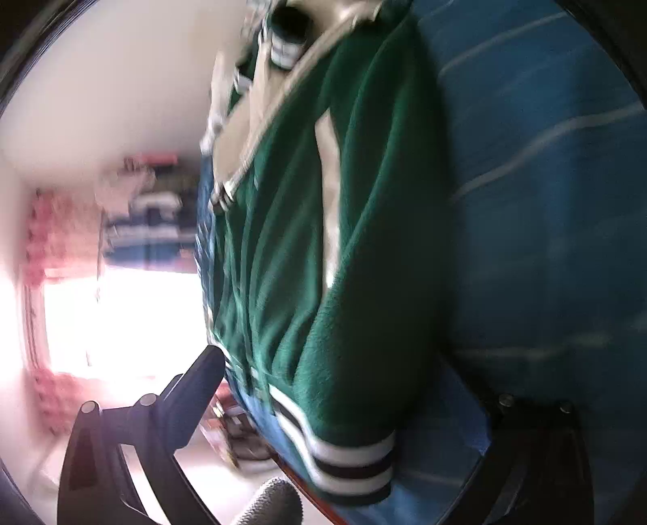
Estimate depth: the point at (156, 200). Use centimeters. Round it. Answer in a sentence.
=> Seen from the camera, the point at (156, 200) lies at a depth of 219 cm.
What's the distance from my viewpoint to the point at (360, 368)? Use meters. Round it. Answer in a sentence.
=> From the viewpoint of this photo, the point at (360, 368) is 0.10 m away.
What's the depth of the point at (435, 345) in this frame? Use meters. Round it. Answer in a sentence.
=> The camera is separated from the point at (435, 345) by 0.11 m.
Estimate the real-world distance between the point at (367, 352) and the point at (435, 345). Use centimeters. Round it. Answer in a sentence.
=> Measured point to point, the point at (367, 352) and the point at (435, 345) are 4 cm apart.
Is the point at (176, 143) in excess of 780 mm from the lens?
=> yes
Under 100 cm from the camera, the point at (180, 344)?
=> no
